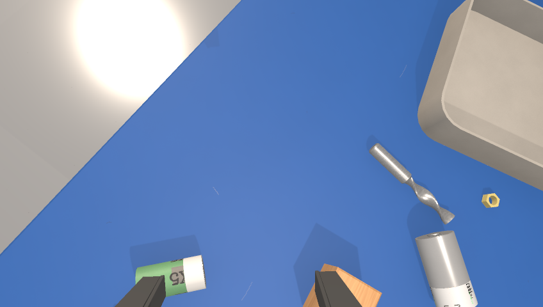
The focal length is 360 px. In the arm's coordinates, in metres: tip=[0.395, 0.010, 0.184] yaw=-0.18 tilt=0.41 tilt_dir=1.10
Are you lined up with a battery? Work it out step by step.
Battery: pixel (177, 274)
Where the gripper would land: (228, 259)
Offset right in the picture ≈ -0.039 m
Offset up in the picture ≈ -0.008 m
Picture right, in the arm's axes = (cos(yaw), sin(yaw)) = (cos(-0.18), sin(-0.18)) = (0.984, -0.179)
Picture up, in the arm's axes = (-sin(yaw), cos(yaw)) = (0.179, 0.984)
Move = offset right × picture right + offset up × picture up = -0.039 × (0.984, -0.179) + (-0.008) × (0.179, 0.984) = (-0.040, -0.001) m
New position = tip + move = (0.395, 0.010) + (-0.040, -0.001) = (0.355, 0.009) m
Length of the move = √((-0.040)² + (-0.001)²) = 0.040 m
Lined up (within 0.02 m)? 0.040 ≥ 0.02, so no
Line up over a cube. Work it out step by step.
Cube: pixel (353, 284)
Where the gripper would land: (228, 259)
Offset right in the picture ≈ 0.094 m
Offset up in the picture ≈ -0.019 m
Picture right, in the arm's axes = (cos(yaw), sin(yaw)) = (cos(-0.18), sin(-0.18)) = (0.984, -0.179)
Picture up, in the arm's axes = (-sin(yaw), cos(yaw)) = (0.179, 0.984)
Move = offset right × picture right + offset up × picture up = 0.094 × (0.984, -0.179) + (-0.019) × (0.179, 0.984) = (0.089, -0.036) m
New position = tip + move = (0.395, 0.010) + (0.089, -0.036) = (0.484, -0.026) m
Length of the move = √(0.089² + (-0.036)²) = 0.096 m
Lined up before moving (within 0.02 m)? 0.096 ≥ 0.02, so no
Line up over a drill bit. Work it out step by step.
Drill bit: pixel (409, 181)
Where the gripper would land: (228, 259)
Offset right in the picture ≈ 0.166 m
Offset up in the picture ≈ 0.066 m
Picture right, in the arm's axes = (cos(yaw), sin(yaw)) = (cos(-0.18), sin(-0.18)) = (0.984, -0.179)
Picture up, in the arm's axes = (-sin(yaw), cos(yaw)) = (0.179, 0.984)
Move = offset right × picture right + offset up × picture up = 0.166 × (0.984, -0.179) + 0.066 × (0.179, 0.984) = (0.175, 0.035) m
New position = tip + move = (0.395, 0.010) + (0.175, 0.035) = (0.570, 0.045) m
Length of the move = √(0.175² + 0.035²) = 0.178 m
Lined up before moving (within 0.02 m)? 0.178 ≥ 0.02, so no
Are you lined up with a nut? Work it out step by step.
Nut: pixel (494, 199)
Where the gripper would land: (228, 259)
Offset right in the picture ≈ 0.255 m
Offset up in the picture ≈ 0.049 m
Picture right, in the arm's axes = (cos(yaw), sin(yaw)) = (cos(-0.18), sin(-0.18)) = (0.984, -0.179)
Picture up, in the arm's axes = (-sin(yaw), cos(yaw)) = (0.179, 0.984)
Move = offset right × picture right + offset up × picture up = 0.255 × (0.984, -0.179) + 0.049 × (0.179, 0.984) = (0.260, 0.003) m
New position = tip + move = (0.395, 0.010) + (0.260, 0.003) = (0.655, 0.013) m
Length of the move = √(0.260² + 0.003²) = 0.260 m
Lined up (within 0.02 m)? 0.260 ≥ 0.02, so no
